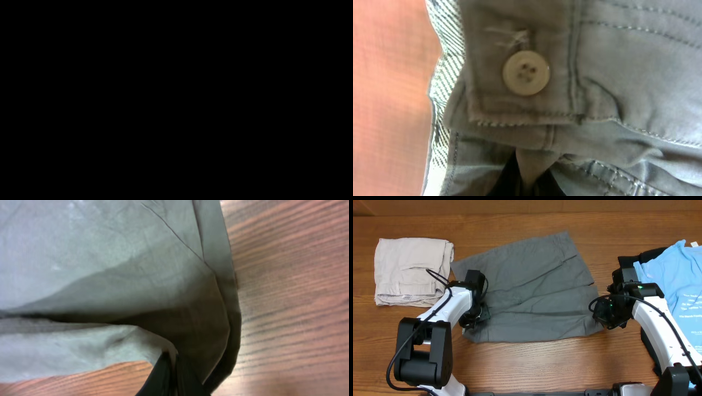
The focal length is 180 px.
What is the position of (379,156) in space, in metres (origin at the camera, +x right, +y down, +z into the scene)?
(-0.088, 0.034, 0.104)

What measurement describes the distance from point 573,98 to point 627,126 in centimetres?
3.5

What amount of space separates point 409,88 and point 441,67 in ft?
0.062

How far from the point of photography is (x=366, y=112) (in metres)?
0.095

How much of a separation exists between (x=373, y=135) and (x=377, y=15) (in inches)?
2.57

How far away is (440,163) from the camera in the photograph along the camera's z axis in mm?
103

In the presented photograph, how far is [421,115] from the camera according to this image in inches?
3.65

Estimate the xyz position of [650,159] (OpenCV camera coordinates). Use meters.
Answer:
(0.074, 0.037, 0.106)

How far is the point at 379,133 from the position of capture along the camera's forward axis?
0.323 ft

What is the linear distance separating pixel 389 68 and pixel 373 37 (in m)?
0.015

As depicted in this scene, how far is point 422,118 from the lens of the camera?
0.093m

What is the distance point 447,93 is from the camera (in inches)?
3.70

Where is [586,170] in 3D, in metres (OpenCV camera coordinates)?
(0.036, 0.045, 0.109)

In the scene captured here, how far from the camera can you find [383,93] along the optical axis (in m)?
0.090

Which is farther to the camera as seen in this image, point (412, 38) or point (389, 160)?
point (389, 160)

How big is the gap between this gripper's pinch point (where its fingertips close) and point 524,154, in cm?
0.4

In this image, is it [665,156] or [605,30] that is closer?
[605,30]

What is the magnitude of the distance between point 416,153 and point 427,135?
0.050 ft

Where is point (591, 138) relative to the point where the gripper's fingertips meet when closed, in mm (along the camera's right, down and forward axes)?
(36, -12, 3)

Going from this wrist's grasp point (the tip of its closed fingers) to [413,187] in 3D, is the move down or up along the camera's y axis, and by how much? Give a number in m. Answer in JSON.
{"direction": "down", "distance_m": 0.023}

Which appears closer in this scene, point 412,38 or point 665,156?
point 412,38

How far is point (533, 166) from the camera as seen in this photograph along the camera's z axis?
0.255 feet

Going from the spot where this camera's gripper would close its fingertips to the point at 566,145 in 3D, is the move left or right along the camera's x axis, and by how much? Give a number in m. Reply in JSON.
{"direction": "right", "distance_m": 0.022}

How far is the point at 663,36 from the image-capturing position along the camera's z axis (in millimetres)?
85

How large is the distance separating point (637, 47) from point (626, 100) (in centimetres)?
2.7
